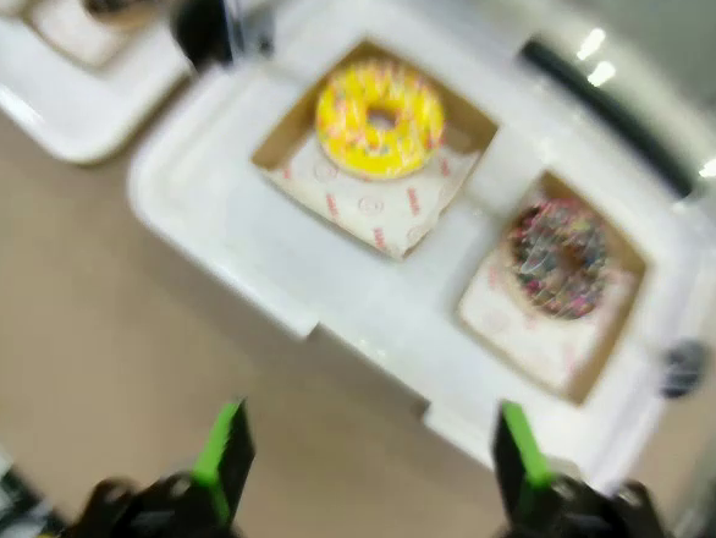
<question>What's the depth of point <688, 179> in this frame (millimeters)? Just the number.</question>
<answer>139</answer>
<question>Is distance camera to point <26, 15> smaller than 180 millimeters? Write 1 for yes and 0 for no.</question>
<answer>0</answer>
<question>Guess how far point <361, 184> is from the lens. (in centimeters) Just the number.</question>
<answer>32.4</answer>
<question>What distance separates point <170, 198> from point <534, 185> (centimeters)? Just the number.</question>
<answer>26.9</answer>
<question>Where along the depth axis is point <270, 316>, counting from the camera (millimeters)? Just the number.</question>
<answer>313</answer>
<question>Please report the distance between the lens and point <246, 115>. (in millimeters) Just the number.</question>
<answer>324</answer>
